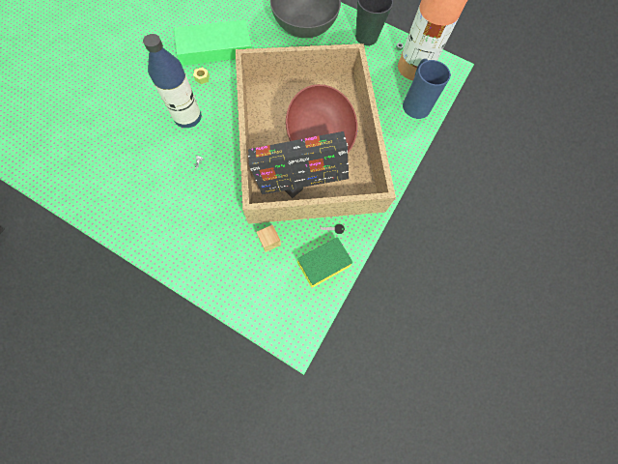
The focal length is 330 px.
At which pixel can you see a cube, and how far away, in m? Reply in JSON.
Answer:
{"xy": [268, 238], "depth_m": 0.647}

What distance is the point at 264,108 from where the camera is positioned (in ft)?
2.577

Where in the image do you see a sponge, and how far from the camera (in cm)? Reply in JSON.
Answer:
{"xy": [324, 262], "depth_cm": 63.7}

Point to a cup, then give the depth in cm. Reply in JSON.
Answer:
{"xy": [371, 20], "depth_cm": 79.1}

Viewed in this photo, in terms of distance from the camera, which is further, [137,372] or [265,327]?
[137,372]

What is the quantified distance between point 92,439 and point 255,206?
1.141 metres

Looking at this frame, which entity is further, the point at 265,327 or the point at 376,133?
the point at 376,133

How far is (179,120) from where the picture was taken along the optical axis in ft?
2.415

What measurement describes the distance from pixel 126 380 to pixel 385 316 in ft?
3.337

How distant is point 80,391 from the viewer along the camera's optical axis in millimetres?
1188

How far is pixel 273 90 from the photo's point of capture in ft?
2.639

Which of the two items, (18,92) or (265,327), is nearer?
(265,327)

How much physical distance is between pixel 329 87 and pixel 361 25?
28.1 cm

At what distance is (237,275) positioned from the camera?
2.154 feet

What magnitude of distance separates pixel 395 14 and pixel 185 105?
5.573 ft

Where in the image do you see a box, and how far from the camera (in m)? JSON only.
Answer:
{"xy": [299, 162], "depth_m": 0.607}

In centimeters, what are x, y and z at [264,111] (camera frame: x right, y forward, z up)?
(-10.8, 78.3, 28.9)

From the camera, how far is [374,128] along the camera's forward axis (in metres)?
0.705

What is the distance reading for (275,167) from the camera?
61.1 centimetres

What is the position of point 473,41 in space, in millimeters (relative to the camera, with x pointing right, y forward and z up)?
(925, 1829, 1071)

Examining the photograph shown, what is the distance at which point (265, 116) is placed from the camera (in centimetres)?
77.8
